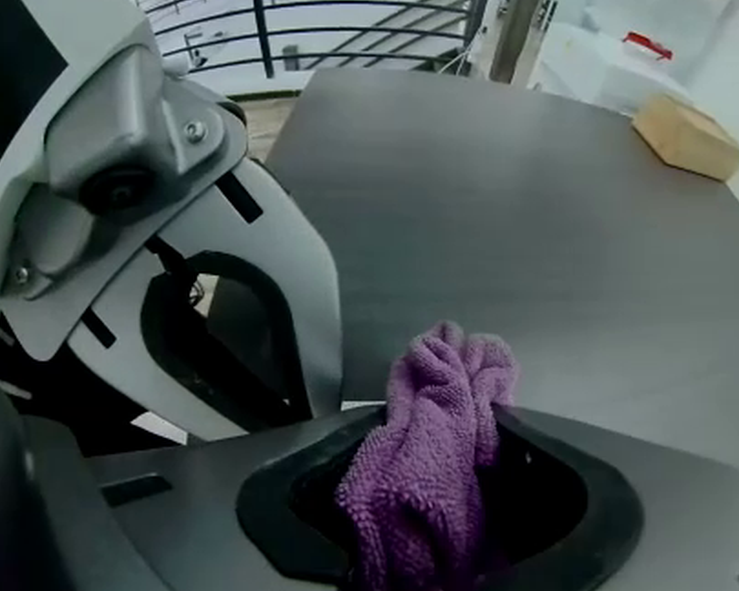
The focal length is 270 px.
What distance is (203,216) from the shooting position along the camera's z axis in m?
0.079

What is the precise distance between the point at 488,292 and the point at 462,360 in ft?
0.303

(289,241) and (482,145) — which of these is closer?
(289,241)

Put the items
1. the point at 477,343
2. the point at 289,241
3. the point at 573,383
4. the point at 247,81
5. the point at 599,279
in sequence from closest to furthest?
the point at 289,241, the point at 477,343, the point at 573,383, the point at 599,279, the point at 247,81

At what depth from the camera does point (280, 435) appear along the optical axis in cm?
7.8

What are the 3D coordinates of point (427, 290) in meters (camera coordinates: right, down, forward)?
(0.040, -0.003, 0.187)

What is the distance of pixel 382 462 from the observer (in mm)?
71

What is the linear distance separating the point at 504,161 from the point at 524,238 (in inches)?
4.12

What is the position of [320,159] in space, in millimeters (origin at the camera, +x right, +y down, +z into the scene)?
(-52, -130, 254)

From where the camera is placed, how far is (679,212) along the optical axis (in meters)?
0.202

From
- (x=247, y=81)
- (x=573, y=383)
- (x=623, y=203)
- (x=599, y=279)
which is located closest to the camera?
(x=573, y=383)

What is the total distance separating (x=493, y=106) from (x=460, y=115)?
0.215 ft

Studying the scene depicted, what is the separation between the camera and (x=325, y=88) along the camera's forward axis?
32.4cm

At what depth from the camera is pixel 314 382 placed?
10.3cm

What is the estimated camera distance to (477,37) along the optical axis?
1.261 metres

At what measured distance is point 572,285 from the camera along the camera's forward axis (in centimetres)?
17.8

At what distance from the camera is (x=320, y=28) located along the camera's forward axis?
1.680 meters

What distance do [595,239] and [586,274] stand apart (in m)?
0.047

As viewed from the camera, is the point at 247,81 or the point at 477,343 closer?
the point at 477,343

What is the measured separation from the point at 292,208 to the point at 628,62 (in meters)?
0.647

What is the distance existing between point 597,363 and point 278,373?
0.216m

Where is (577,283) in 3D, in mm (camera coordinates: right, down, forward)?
(164, -7, 178)

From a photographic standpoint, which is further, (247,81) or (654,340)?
(247,81)
